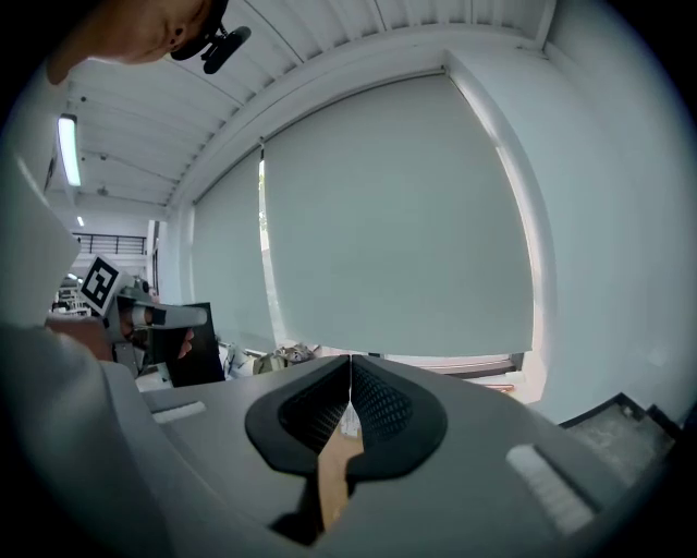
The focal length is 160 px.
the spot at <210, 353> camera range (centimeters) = 92.7
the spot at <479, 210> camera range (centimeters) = 67.8
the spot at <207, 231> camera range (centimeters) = 171.0
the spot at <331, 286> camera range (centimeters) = 104.8
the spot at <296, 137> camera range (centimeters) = 111.2
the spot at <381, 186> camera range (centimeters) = 88.1
